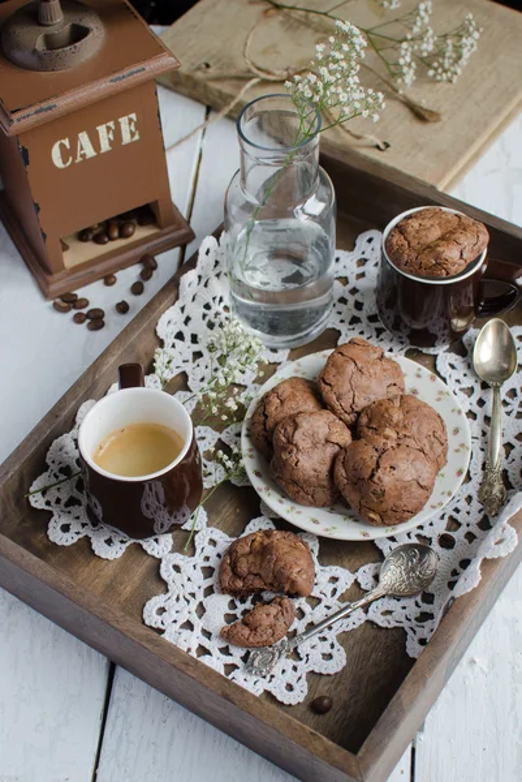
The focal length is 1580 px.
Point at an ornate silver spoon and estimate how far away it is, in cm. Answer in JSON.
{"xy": [494, 376], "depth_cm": 104.4}
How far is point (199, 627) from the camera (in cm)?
94.0
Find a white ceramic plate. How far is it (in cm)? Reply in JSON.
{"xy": [340, 512], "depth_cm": 96.9}
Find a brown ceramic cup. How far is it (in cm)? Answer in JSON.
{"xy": [142, 490], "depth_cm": 92.5}
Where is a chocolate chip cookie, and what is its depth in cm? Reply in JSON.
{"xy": [436, 243], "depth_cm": 101.8}
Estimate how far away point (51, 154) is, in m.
1.063
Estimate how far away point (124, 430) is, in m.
0.976
